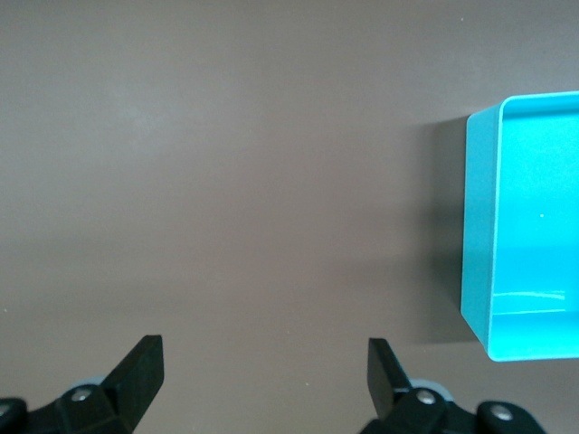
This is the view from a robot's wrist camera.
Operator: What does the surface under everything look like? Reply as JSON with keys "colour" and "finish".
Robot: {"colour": "grey", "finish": "smooth, slightly shiny"}
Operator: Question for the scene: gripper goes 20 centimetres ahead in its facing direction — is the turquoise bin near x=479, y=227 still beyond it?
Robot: yes
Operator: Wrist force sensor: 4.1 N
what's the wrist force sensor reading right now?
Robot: 4.1 N
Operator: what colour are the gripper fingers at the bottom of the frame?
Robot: The gripper fingers are black.
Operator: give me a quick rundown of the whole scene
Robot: A bright turquoise open container sits at the right, cut off by the frame edge and casting a shadow to its left. Two black gripper fingers poke in from the bottom. The rest is bare, plain grey surface.
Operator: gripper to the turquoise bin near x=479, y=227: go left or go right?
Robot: right
